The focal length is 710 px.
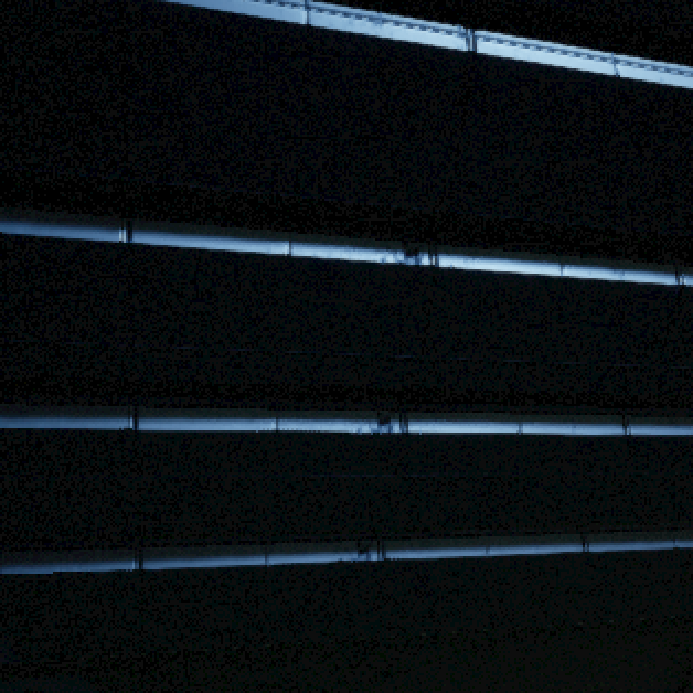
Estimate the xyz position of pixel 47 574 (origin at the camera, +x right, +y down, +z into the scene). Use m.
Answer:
(-1.71, 1.31, 3.89)

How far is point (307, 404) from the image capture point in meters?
4.05

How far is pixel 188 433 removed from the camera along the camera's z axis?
3786mm

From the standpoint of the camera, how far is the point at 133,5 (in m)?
3.13

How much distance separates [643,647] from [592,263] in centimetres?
355

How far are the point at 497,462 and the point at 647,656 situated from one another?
2881mm

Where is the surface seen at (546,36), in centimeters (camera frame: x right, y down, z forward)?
(102, -151, 394)

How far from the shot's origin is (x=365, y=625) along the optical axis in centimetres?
454

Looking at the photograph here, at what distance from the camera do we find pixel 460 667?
17.0ft

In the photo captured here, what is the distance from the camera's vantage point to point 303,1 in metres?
3.33

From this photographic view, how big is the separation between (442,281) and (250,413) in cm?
125

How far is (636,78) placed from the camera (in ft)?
12.0

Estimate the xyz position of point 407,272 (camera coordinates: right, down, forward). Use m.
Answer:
(0.32, -0.34, 3.75)

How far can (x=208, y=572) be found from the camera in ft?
13.5

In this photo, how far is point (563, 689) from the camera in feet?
18.2
